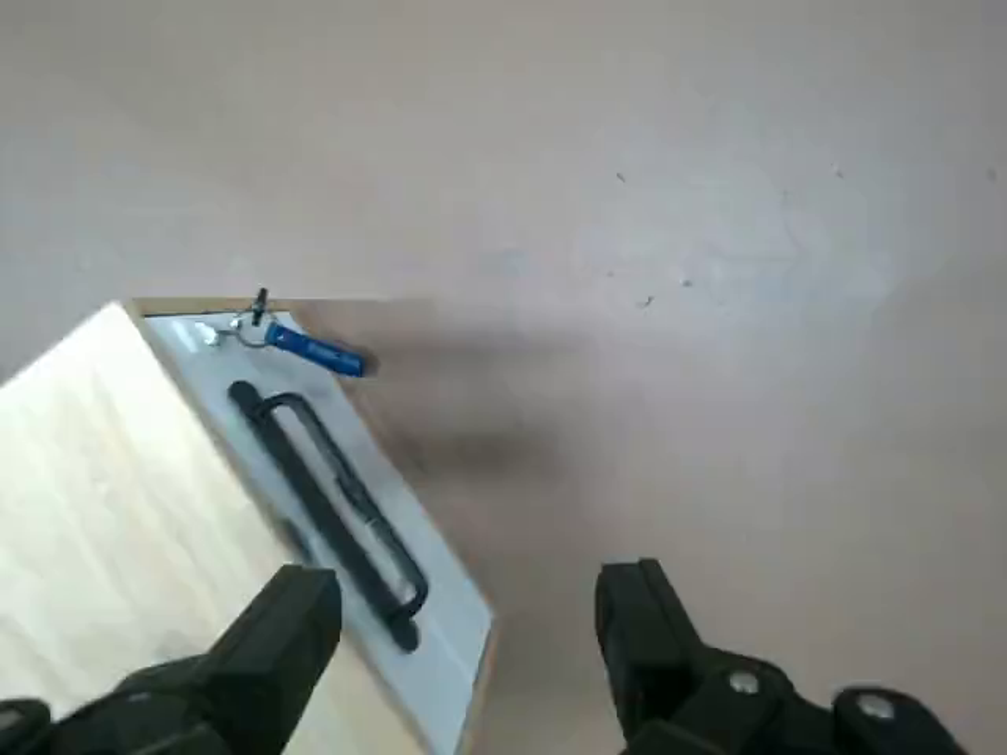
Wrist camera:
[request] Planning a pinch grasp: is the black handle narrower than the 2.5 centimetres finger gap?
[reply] no
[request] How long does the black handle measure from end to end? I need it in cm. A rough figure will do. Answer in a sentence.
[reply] It comes to about 17 centimetres.
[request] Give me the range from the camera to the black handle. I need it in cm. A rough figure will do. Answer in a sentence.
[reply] It's roughly 39 centimetres from the lens.
